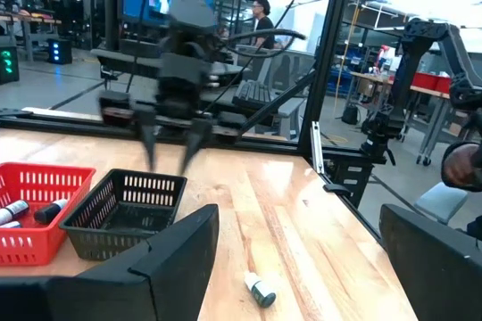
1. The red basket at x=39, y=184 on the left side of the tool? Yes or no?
Yes.
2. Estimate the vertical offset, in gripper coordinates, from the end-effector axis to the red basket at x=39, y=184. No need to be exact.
Down 11 cm.
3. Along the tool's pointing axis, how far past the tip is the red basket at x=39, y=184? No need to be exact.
27 cm.
